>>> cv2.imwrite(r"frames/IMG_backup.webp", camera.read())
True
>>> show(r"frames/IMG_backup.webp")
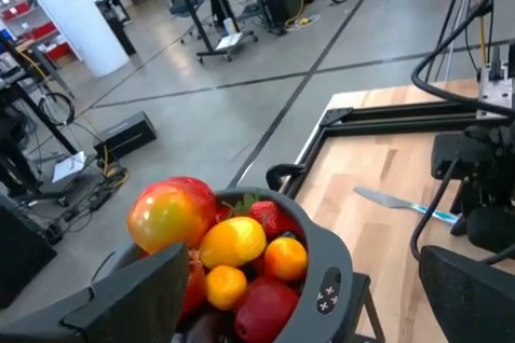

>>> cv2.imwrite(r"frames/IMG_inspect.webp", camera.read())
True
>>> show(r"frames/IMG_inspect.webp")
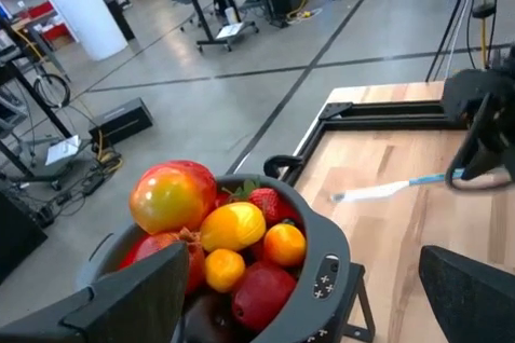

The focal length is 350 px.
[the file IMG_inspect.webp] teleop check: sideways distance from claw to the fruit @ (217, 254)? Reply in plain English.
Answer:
5.1 centimetres to the left or so.
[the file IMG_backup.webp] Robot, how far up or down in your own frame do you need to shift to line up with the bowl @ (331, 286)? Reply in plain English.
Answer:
Approximately 7.4 centimetres down.
